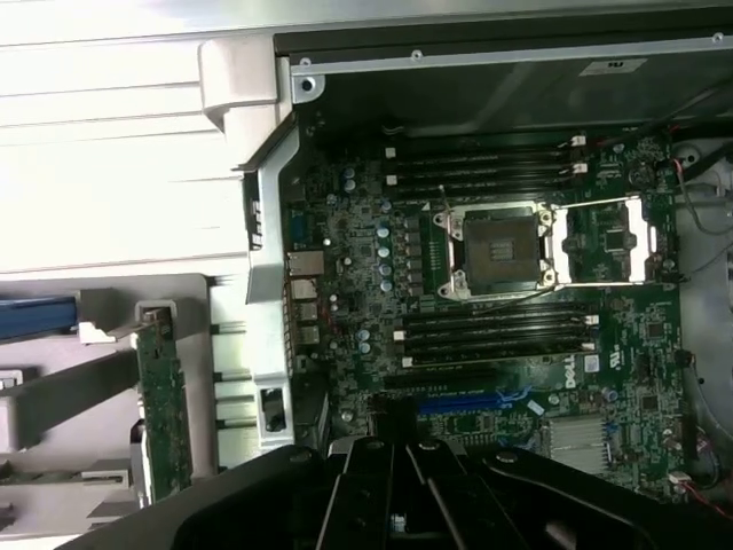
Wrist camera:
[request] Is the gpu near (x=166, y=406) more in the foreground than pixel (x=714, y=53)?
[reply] no
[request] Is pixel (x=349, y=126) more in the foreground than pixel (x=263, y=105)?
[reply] no
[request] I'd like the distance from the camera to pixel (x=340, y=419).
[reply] It's about 355 millimetres away.
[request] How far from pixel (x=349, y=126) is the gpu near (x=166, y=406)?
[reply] Just about 232 millimetres.
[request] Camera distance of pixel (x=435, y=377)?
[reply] Somewhere near 350 millimetres.
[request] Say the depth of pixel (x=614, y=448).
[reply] About 357 millimetres.
